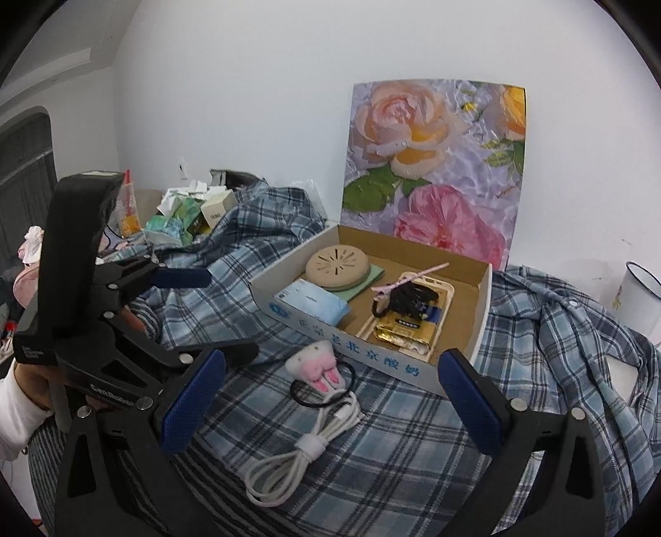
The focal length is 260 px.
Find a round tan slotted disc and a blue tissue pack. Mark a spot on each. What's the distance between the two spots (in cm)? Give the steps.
Round tan slotted disc: at (338, 267), depth ~ 31.7 cm
Blue tissue pack: at (301, 295), depth ~ 27.0 cm
Offset across the image ~ 5.1 cm
Depth offset = 31.7 - 27.0 = 4.7 cm
Total distance = sqrt(offset across the image**2 + depth offset**2) = sqrt(5.1**2 + 4.7**2) = 6.9 cm
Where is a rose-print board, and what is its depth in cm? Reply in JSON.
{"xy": [434, 172], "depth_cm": 32.8}
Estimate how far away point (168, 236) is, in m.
0.414
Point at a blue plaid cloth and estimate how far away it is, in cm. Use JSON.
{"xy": [398, 476], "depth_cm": 13.1}
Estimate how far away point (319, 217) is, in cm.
49.9
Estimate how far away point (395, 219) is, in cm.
39.0
